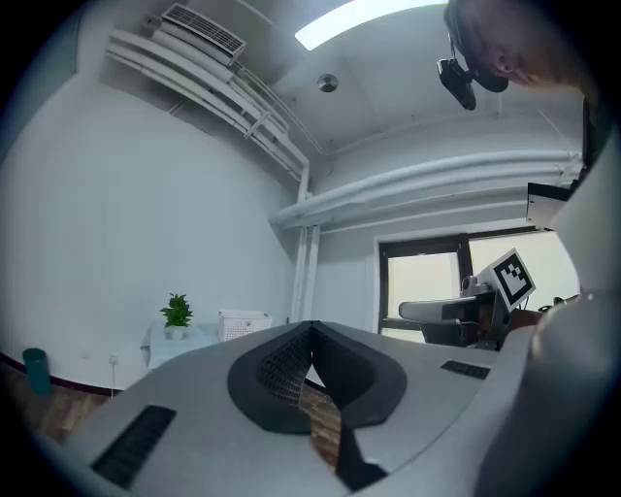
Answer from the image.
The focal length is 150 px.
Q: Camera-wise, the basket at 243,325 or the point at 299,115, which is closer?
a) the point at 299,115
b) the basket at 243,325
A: b)
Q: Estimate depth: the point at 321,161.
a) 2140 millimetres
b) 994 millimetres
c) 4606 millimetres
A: a)
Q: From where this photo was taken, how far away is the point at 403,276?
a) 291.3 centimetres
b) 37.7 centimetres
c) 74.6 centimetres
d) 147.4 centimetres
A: d)
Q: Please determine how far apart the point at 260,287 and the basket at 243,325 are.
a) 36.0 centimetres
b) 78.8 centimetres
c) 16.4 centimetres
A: b)
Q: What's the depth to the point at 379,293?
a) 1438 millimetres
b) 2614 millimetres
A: a)
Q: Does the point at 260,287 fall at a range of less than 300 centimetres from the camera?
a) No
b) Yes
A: b)
